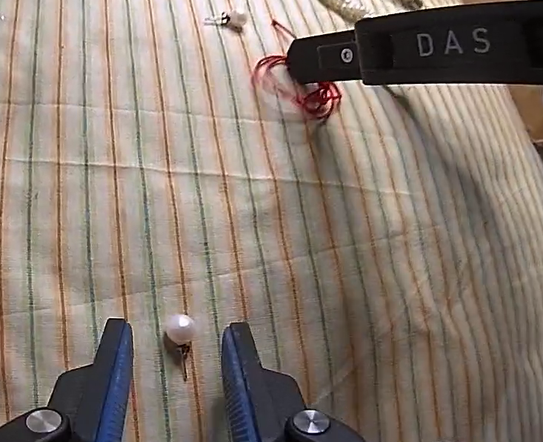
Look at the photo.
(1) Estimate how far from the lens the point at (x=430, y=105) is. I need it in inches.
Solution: About 8.6 inches from the camera.
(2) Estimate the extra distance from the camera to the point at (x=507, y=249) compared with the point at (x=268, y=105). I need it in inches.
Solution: 1.3 inches behind.
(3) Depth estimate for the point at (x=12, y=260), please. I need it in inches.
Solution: The point at (x=12, y=260) sits about 4.7 inches away.
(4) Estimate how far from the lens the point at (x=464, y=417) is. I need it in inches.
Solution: Maybe 6.5 inches.
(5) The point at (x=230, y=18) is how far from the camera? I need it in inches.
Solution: Maybe 7.2 inches.
